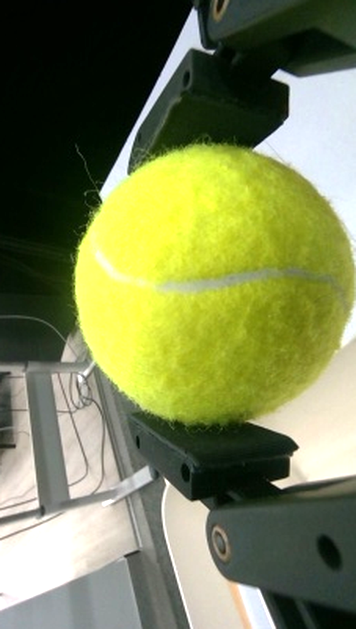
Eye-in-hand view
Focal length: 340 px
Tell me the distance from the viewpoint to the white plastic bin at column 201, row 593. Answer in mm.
221

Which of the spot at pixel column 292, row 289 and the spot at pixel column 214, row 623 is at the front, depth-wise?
spot at pixel column 292, row 289

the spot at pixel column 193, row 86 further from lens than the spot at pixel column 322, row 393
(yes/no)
No

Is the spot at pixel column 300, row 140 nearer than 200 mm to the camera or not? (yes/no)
No

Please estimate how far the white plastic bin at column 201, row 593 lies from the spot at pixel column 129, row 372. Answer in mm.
224

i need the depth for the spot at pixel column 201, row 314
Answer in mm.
69

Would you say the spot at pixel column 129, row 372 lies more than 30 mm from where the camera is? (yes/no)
Yes

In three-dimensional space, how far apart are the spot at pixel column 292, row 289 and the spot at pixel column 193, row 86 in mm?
50

